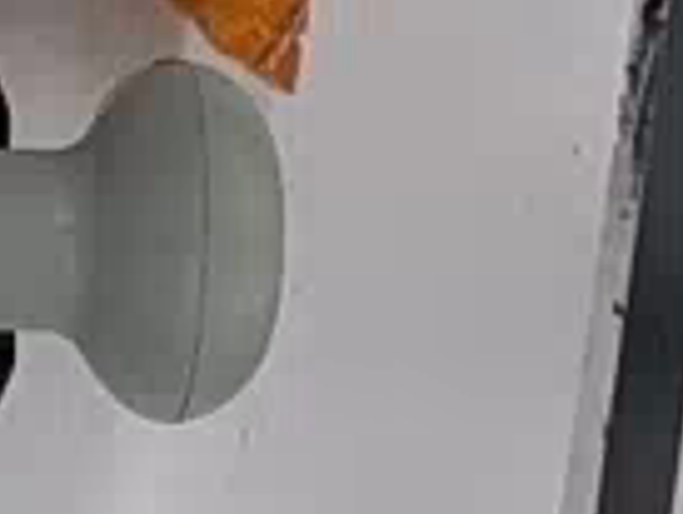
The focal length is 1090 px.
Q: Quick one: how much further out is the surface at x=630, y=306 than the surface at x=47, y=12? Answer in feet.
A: 5.8
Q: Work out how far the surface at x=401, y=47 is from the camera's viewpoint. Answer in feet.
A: 1.4
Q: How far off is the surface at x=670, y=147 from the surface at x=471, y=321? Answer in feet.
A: 5.9
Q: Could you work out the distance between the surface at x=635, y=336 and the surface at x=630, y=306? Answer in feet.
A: 0.2
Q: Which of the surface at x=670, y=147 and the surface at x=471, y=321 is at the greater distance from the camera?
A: surface at x=670, y=147
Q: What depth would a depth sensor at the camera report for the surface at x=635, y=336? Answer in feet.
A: 6.9
